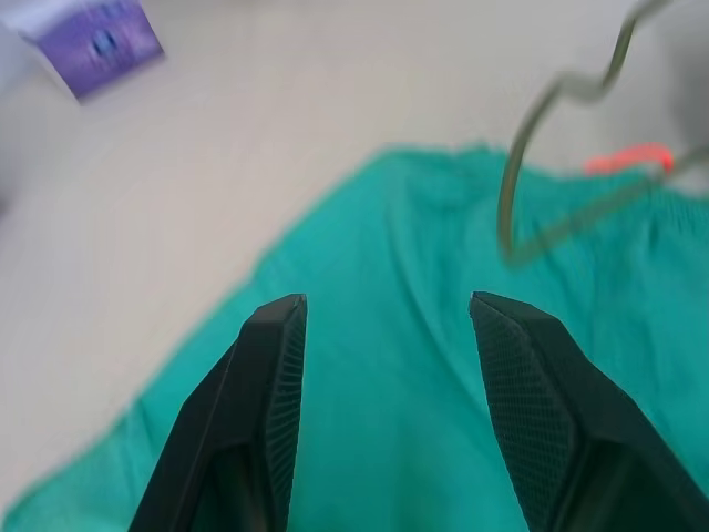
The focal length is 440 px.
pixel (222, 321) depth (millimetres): 244
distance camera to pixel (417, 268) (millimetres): 228
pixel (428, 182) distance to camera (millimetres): 267
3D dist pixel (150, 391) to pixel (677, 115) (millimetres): 360
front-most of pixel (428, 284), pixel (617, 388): pixel (617, 388)
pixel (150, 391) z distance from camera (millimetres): 225
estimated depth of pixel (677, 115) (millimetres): 281
